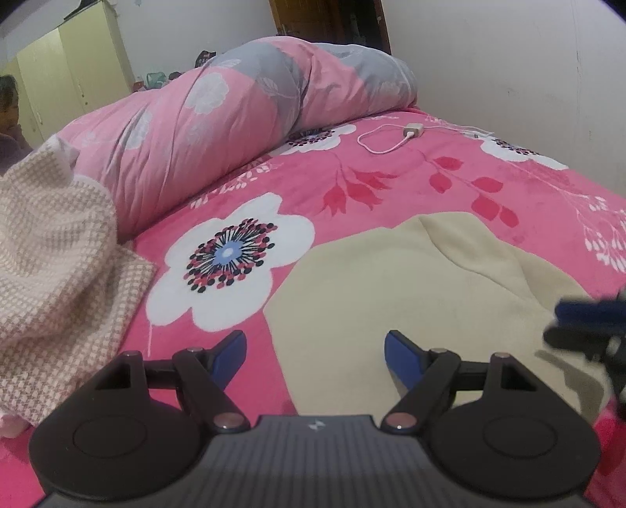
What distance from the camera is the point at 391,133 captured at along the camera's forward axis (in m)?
0.59

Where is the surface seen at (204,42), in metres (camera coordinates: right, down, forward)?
(-0.876, -1.802, 1.675)

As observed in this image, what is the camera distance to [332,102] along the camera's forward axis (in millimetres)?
645

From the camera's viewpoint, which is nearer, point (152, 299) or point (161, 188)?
point (152, 299)

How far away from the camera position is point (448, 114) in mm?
1448

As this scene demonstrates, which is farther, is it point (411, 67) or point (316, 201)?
point (411, 67)

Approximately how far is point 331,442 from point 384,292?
0.15 meters

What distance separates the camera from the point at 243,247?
0.38m

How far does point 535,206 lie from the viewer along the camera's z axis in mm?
320

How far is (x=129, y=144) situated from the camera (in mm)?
418

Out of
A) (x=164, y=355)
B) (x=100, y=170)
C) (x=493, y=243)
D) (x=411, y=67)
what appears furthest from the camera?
(x=411, y=67)

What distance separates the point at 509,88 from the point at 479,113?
273 mm

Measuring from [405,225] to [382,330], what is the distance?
123 millimetres

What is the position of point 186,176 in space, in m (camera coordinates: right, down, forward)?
(-0.235, -0.169, 0.477)

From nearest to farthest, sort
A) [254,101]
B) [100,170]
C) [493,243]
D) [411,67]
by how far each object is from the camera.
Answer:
[493,243], [100,170], [254,101], [411,67]

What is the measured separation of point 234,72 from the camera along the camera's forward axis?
483mm

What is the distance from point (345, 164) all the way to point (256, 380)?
40.7cm

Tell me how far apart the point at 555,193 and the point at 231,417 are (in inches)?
19.75

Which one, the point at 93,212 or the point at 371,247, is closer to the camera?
the point at 371,247

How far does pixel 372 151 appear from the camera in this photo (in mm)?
523

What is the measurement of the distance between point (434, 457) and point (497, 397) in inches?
1.13

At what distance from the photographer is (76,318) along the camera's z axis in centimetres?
27.9

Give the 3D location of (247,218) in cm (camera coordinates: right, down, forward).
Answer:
(-10.2, -7.7, 43.1)
